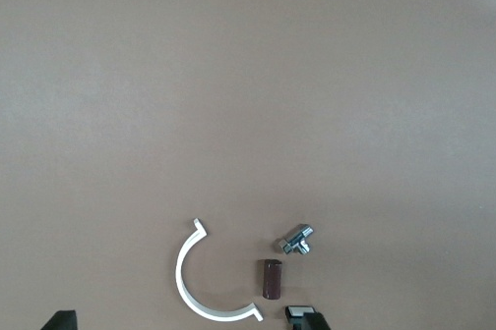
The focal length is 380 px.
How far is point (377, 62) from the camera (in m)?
0.614
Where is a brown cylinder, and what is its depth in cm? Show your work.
Location: (273, 266)
Edges: (271, 299), (273, 259)
Size in the image = sqrt((273 - 271)^2 + (299 - 259)^2) = 40 px
Actual size: about 6.5 cm
Distance = focal length * actual size / size in the image = 380 * 6.5 / 40 = 61.8 cm
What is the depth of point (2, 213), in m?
0.613
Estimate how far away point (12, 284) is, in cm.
62.6
